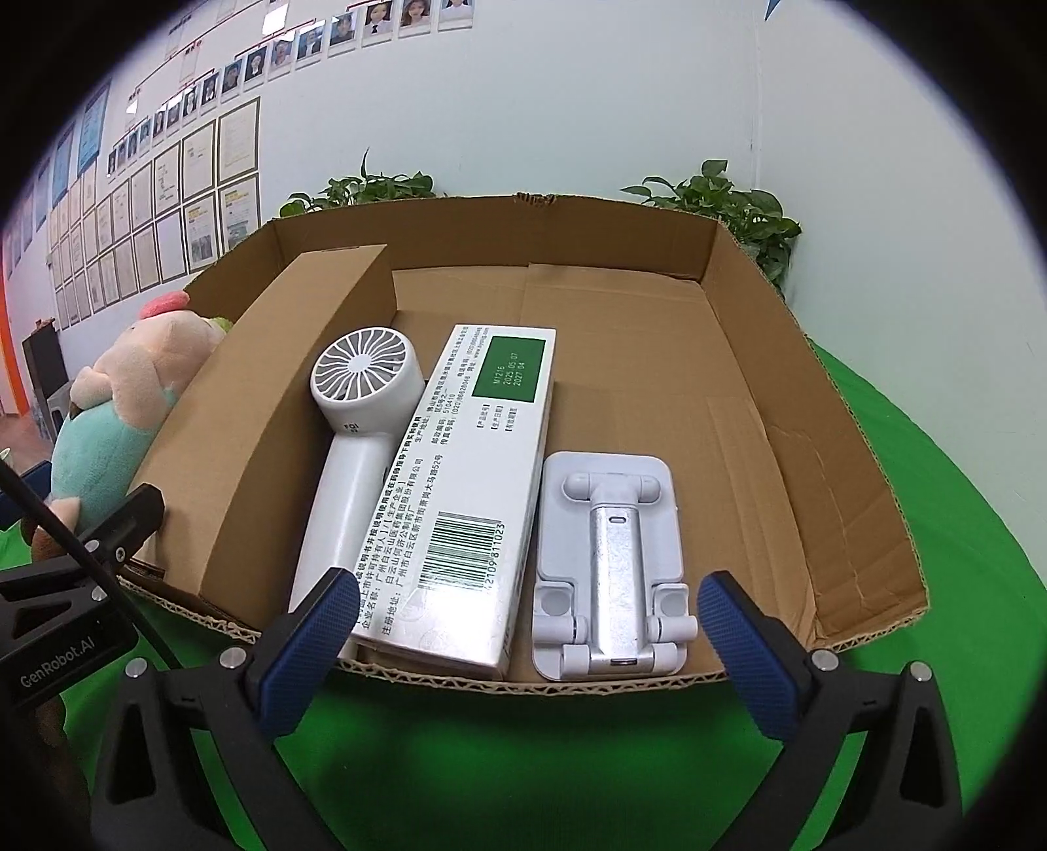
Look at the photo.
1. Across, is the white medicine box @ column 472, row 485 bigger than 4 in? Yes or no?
No
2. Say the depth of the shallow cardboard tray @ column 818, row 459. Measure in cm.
16.6 cm
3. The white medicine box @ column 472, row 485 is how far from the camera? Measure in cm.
15.4 cm
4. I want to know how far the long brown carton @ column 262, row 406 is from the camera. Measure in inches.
5.9 in
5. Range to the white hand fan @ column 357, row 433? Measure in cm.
17.2 cm
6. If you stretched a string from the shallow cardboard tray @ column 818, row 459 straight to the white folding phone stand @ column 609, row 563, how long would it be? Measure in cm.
12.8 cm
